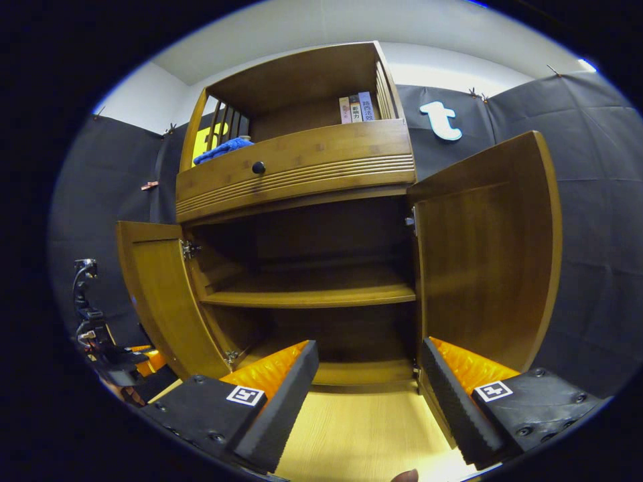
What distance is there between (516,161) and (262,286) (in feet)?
2.039

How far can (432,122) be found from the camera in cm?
81.7

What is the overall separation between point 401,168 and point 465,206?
0.202 metres

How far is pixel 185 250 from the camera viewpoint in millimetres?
475

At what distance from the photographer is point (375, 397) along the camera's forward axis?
0.444m

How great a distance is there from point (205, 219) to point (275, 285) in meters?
0.278

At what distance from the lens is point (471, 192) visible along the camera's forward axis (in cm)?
15.0

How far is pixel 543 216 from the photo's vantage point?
7.1 cm

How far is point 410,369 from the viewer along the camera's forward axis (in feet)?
1.480

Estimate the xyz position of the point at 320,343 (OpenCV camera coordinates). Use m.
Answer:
(-0.019, 0.414, 0.687)

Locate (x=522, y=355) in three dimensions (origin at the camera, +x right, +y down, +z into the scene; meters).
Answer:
(0.139, 0.097, 0.081)

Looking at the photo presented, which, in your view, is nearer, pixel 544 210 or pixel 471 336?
pixel 544 210

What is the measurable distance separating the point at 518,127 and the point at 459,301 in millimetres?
1174

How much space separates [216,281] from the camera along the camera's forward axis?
585 millimetres

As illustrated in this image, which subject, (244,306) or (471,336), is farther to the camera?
(244,306)

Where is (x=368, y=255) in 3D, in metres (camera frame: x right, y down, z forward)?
(0.165, 0.058, 0.734)

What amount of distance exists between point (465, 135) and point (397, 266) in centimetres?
90.2

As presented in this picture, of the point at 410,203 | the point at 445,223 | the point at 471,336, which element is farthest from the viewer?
the point at 410,203

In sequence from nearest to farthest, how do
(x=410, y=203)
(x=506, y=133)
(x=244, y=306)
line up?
1. (x=410, y=203)
2. (x=244, y=306)
3. (x=506, y=133)

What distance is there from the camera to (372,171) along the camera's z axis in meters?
0.350

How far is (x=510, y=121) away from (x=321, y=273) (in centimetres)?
129.5

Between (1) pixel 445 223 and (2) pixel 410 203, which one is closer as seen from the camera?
(1) pixel 445 223

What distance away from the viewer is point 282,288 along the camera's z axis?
54.0 cm
